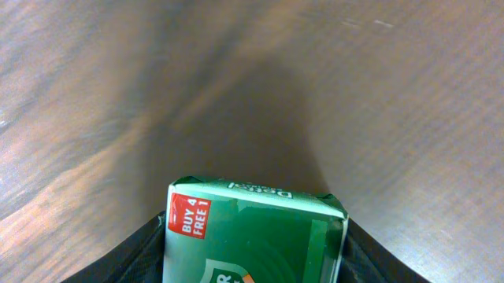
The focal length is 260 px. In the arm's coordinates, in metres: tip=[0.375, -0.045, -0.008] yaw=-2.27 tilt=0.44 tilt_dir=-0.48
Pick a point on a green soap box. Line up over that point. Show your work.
Green soap box: pixel (256, 235)
Spot straight below the gripper: (249, 234)
Offset right in the picture: about 0.005 m
Offset up in the picture: about 0.007 m
Picture right, in the arm's axes = (cos(yaw), sin(yaw)) = (cos(-2.27), sin(-2.27)) = (-0.644, -0.765)
Picture up, in the arm's axes = (-sin(yaw), cos(yaw)) = (0.765, -0.644)
Move = offset right * picture right + offset up * picture up = 0.005 * (-0.644, -0.765) + 0.007 * (0.765, -0.644) = (0.002, -0.008) m
New position = tip + move = (0.375, -0.045) + (0.002, -0.008) = (0.377, -0.053) m
Length of the move = sqrt(0.002^2 + (-0.008)^2) = 0.008 m
Lined up before the move (within 0.02 m)? 0.008 < 0.02, so yes
